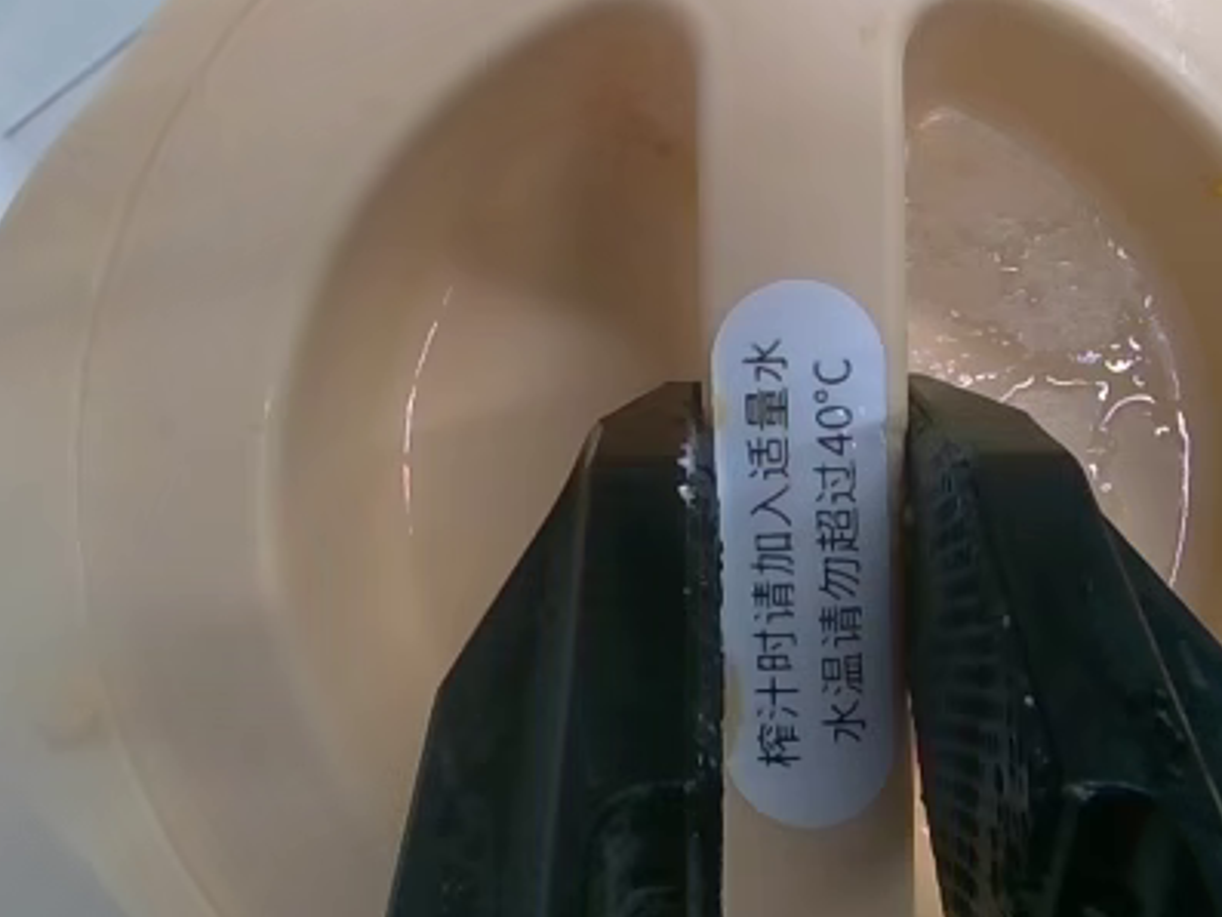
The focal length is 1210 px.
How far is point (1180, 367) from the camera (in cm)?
11.3
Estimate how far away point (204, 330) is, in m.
0.097
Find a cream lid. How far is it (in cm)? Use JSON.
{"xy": [469, 201], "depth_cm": 10.8}
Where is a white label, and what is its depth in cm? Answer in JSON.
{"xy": [801, 567], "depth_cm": 8.7}
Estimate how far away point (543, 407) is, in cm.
11.5
